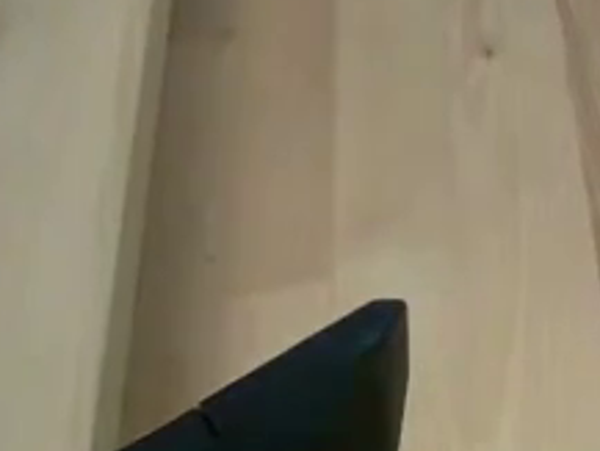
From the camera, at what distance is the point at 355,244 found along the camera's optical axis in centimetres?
33.1

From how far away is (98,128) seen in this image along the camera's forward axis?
345mm

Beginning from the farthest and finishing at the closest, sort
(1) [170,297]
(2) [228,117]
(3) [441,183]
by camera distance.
1. (2) [228,117]
2. (1) [170,297]
3. (3) [441,183]

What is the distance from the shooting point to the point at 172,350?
0.342 metres

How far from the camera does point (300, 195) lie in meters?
0.351

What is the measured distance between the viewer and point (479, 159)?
0.325 meters

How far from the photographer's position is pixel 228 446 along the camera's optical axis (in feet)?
0.239

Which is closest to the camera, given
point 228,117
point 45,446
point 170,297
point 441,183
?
point 45,446

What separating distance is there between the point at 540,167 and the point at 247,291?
0.378ft

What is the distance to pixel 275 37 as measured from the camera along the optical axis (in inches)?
15.65

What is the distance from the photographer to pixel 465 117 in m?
0.337

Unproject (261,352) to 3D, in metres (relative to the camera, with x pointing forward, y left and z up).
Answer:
(0.325, 0.012, -0.044)

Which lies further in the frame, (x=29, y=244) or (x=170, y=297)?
(x=170, y=297)

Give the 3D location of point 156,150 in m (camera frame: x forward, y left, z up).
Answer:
(0.392, 0.056, 0.031)

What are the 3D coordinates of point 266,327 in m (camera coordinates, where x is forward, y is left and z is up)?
(0.330, 0.010, -0.036)

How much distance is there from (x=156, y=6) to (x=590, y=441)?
0.770ft

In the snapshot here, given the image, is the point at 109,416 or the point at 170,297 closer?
the point at 109,416

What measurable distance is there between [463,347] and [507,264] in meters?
0.033

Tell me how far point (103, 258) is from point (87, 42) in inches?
3.91

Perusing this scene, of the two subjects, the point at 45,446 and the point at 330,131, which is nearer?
the point at 45,446

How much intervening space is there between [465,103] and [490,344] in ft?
0.325

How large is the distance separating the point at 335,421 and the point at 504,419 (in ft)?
0.687

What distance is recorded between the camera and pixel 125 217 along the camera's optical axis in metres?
0.323
